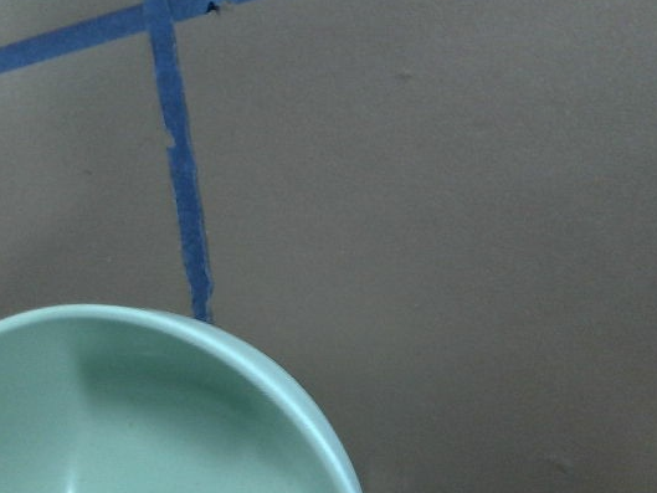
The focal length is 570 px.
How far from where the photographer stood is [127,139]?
0.203 meters

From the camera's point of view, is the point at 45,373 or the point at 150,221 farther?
the point at 150,221

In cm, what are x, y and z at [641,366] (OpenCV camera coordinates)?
(8.9, 3.4, 16.6)

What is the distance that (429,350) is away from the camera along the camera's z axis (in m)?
0.180

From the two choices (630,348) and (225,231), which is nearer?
(630,348)

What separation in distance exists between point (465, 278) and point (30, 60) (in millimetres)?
176

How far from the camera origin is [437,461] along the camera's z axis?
18.0 cm

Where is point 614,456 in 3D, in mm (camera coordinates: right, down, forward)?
(83, 61, 168)

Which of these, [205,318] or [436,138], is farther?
[205,318]

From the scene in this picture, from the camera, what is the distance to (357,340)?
7.29 inches

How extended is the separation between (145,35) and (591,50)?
145 mm

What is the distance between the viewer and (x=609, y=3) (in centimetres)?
16.5

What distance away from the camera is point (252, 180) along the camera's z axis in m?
0.192

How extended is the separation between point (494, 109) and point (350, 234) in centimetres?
5.8

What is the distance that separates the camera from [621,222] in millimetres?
166

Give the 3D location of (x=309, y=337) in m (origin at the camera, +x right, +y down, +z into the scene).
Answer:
(-0.006, 0.030, 0.189)

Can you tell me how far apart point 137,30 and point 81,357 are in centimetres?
11.4

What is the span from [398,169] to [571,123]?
0.052 meters

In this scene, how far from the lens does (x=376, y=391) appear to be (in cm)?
18.4

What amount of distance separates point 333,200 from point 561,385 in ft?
0.291

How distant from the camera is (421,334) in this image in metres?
0.180
